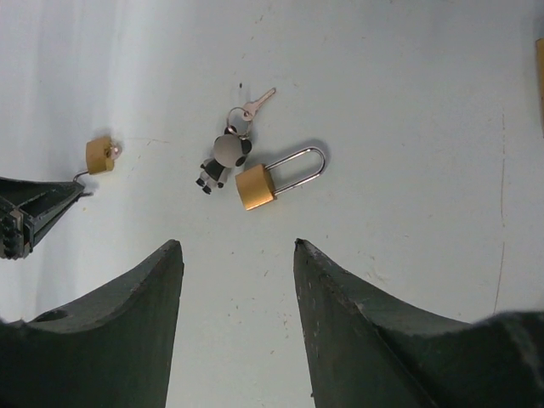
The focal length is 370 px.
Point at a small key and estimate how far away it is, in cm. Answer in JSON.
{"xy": [252, 106], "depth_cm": 29.4}
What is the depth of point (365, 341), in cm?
6.5
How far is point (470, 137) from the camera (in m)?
0.211
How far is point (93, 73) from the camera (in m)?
0.413
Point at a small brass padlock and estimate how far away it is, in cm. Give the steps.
Position in the image: (255, 183)
Endpoints: (276, 161), (288, 189)
Apparent size = √((288 - 276)² + (189 - 161)²) = 30 px
True size ≈ 2.4 cm
Distance from the camera = focal length × true size / apparent size = 370 × 2.4 / 30 = 29.6 cm
